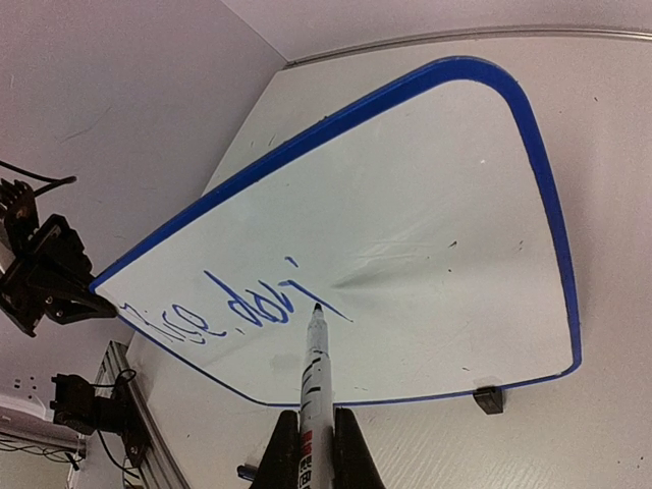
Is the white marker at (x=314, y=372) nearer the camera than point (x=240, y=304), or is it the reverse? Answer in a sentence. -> The white marker at (x=314, y=372) is the nearer one.
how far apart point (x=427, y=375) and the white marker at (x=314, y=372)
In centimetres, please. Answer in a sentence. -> They're about 12.5cm apart.
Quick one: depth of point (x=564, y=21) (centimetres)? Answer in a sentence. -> The camera is 29.1cm from point (x=564, y=21).
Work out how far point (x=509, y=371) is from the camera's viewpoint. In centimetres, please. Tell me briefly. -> Approximately 18.5cm.
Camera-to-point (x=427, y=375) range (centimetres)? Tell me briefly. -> Somewhere near 20.7cm.
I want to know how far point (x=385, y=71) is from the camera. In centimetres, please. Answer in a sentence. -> The camera is 46.8cm from point (x=385, y=71).
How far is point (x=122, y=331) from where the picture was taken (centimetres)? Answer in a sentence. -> It's roughly 67.4cm from the lens.
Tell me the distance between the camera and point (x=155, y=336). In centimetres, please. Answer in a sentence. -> Its depth is about 26.0cm.
